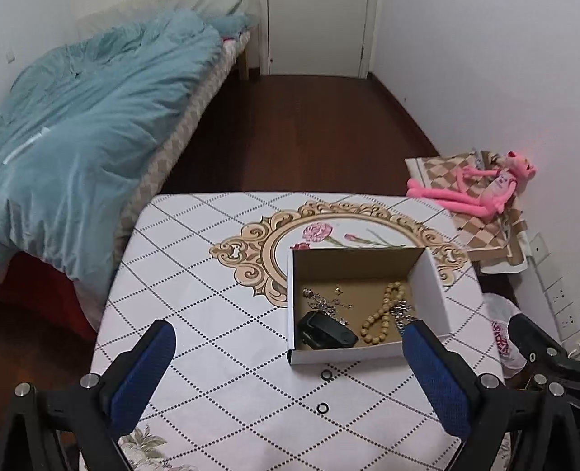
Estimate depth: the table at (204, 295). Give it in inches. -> 13.9
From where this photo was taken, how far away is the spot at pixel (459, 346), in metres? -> 0.305
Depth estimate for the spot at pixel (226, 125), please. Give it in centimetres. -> 150.1
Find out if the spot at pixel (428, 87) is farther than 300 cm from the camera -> No
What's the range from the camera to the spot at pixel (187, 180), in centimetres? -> 118.2
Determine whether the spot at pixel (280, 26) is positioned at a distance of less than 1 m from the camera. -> No
